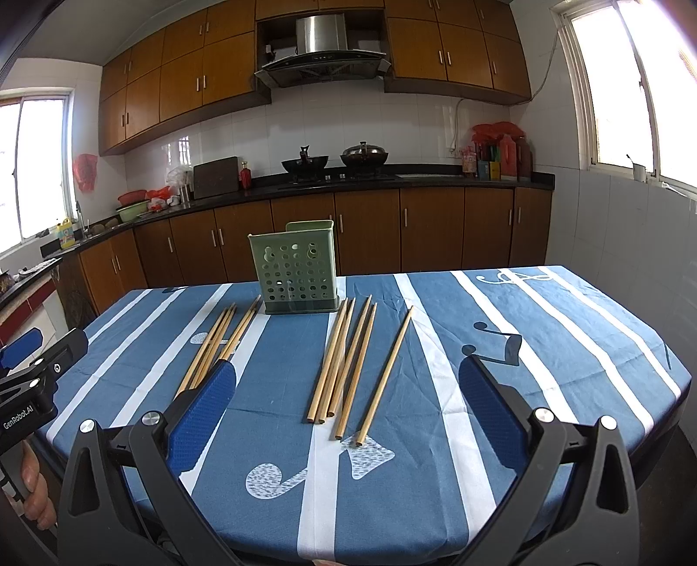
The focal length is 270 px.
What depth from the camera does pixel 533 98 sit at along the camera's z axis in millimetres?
1328

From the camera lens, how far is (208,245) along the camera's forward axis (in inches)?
62.95

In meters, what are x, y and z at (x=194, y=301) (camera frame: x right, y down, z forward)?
(-0.338, 0.041, 0.522)

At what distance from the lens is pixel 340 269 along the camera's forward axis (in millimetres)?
1686

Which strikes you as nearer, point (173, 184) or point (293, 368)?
point (293, 368)

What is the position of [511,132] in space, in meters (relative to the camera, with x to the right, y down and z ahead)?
(1.272, -1.178, 1.571)

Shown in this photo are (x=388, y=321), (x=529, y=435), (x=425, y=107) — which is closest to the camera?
(x=529, y=435)

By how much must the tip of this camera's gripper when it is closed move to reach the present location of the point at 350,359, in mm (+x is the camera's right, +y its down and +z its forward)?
(2, 61, 206)

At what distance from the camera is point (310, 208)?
1.528m

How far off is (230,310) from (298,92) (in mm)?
1990

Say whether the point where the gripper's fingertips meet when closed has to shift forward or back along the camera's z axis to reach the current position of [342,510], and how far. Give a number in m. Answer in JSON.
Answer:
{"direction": "forward", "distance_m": 0.030}

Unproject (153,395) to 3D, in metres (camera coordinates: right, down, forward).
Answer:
(-0.261, 0.151, 0.269)

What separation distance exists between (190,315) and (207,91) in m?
1.794

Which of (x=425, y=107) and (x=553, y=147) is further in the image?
(x=425, y=107)

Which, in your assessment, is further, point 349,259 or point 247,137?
point 247,137

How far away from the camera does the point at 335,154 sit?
1918 millimetres

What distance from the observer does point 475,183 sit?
146.8 centimetres

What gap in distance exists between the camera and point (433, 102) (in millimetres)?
1735

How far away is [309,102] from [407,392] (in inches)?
84.71

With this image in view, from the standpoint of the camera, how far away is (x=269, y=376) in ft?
1.034

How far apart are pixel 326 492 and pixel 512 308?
1.377 feet

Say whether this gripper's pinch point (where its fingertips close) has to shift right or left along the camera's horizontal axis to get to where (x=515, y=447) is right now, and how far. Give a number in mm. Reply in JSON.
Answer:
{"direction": "right", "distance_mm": 49}

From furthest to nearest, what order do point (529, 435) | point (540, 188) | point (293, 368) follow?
point (540, 188)
point (293, 368)
point (529, 435)

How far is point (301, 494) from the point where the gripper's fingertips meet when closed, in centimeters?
15.5

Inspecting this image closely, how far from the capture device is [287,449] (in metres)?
0.218

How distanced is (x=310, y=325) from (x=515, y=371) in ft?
1.020

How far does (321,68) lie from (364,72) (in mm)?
343
